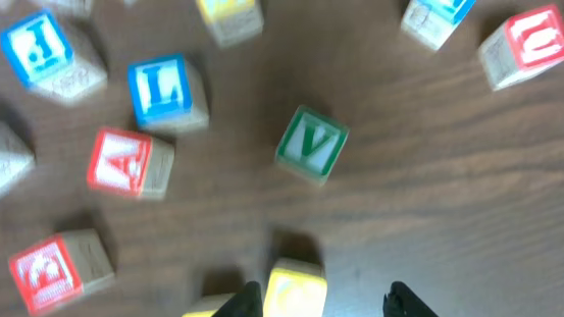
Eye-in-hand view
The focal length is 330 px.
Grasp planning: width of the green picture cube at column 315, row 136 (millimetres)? 30 mm.
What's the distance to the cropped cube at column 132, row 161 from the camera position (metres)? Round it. 0.17 m.
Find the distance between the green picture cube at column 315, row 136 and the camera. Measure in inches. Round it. 7 in.
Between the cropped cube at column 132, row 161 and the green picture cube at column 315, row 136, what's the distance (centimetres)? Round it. 10 cm.
